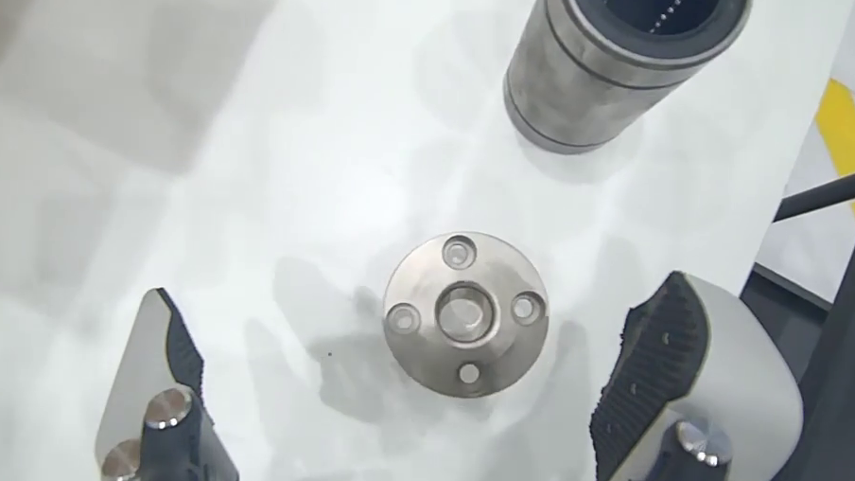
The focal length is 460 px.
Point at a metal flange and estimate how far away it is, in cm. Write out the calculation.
Position in the image: (465, 329)
Edges: (384, 318), (549, 312)
Apparent size = √((549 − 384)² + (318 − 312)²) = 165 px
Physical size ≈ 5.6 cm
Depth = focal length × physical size / apparent size = 460 × 5.6 / 165 = 15.6 cm
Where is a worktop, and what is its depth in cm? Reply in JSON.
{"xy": [107, 166], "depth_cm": 18.3}
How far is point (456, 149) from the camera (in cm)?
17.9
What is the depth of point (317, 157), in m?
0.18
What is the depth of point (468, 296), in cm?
15.9
